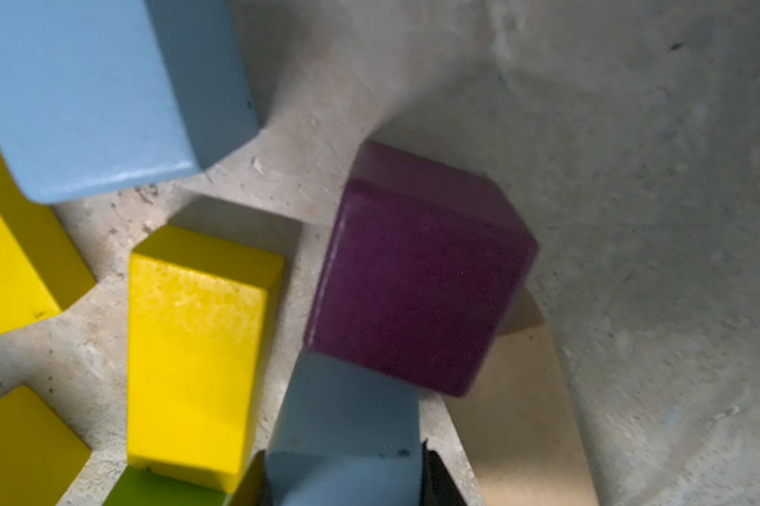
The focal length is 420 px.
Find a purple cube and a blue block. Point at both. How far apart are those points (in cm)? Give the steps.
Purple cube: at (434, 249), depth ≈ 6.0 cm
Blue block: at (95, 40), depth ≈ 5.5 cm
Difference across the image ≈ 5.3 cm
Depth difference = 6.0 - 5.5 = 0.5 cm
Straight-line distance = √(difference across the image² + depth difference²) = √(5.3² + 0.5²) = 5.3 cm
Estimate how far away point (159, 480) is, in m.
0.109
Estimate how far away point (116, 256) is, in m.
0.103
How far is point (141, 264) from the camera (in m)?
0.085
